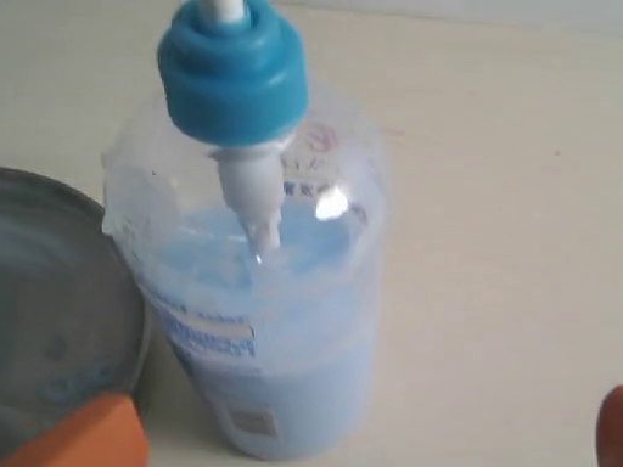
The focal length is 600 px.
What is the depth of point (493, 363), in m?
0.328
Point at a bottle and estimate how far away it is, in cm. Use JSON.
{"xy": [246, 176], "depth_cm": 15.5}
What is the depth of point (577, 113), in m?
0.440
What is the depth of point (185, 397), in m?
0.312
